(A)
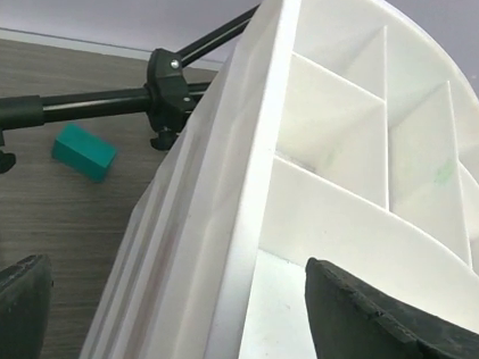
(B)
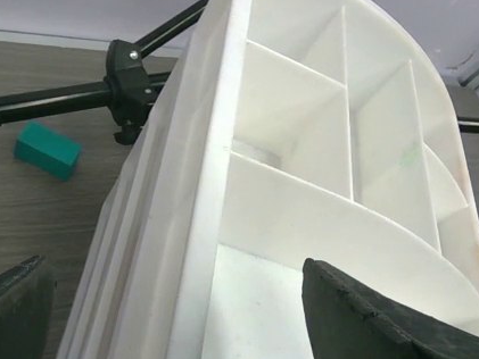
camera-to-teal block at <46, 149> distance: 41 cm.
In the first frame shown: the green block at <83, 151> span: 5 cm.
